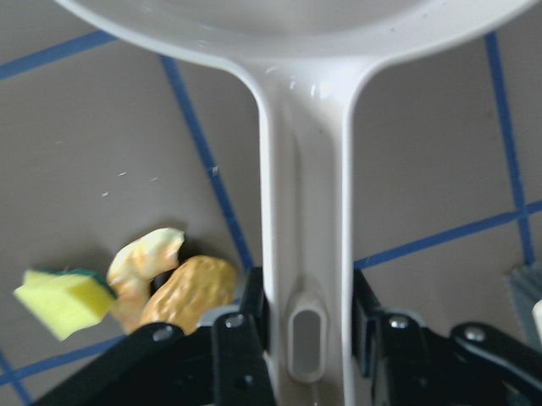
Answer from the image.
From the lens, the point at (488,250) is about 34.2 cm away.
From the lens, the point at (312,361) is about 14.6 cm away.
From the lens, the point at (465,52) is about 31.3 cm away.
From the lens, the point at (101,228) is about 30.7 cm away.
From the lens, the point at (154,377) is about 9.4 cm away.
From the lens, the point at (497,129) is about 32.5 cm away.
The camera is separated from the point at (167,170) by 30.1 cm.
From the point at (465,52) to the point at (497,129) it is 6.9 cm.
